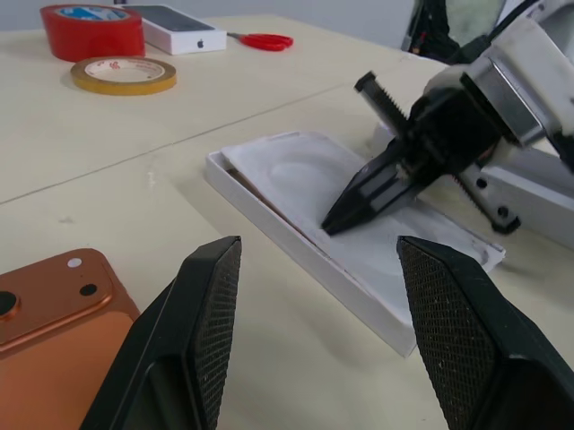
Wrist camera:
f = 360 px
Distance of the spot at pixel column 71, row 249 from the lens? Tell me briefly.
Answer:
Looks like 184 millimetres.
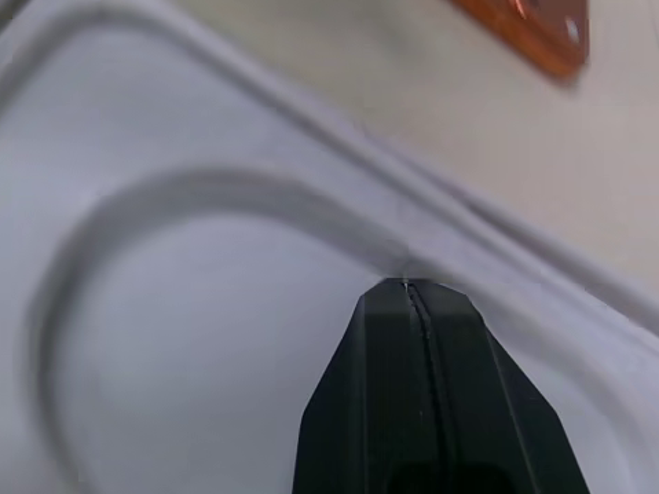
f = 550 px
Distance of the spot at pixel column 273, row 161 from the lens? Tell me briefly.
Answer:
Looks like 97 millimetres.
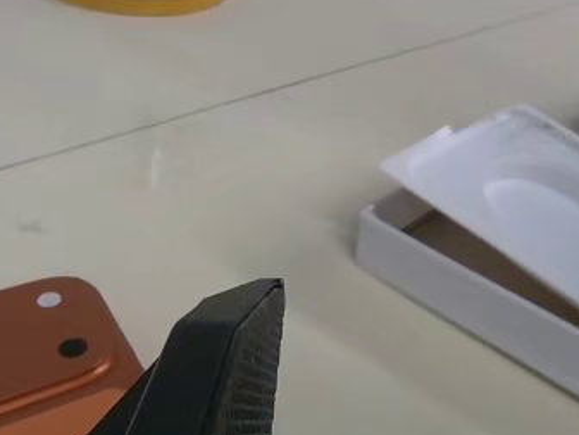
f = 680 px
Distance of the spot at pixel column 176, row 16 from the lens? Tell me briefly.
Answer:
Looks like 402 millimetres.
